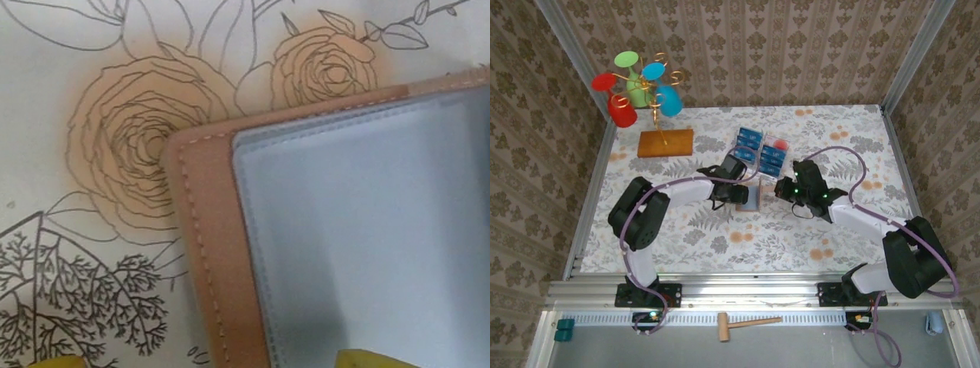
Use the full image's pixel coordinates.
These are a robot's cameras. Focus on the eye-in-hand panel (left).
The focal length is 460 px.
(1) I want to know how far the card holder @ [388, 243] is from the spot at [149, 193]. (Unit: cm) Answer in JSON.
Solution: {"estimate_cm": 5.5}
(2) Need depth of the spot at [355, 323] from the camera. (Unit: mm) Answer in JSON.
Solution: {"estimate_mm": 105}
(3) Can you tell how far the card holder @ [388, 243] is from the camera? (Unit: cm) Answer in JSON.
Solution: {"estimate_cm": 10.7}
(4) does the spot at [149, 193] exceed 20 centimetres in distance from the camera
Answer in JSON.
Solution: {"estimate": false}
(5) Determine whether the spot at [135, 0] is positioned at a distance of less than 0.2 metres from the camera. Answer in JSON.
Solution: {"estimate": true}
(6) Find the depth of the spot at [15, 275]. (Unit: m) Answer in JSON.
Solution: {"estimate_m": 0.095}
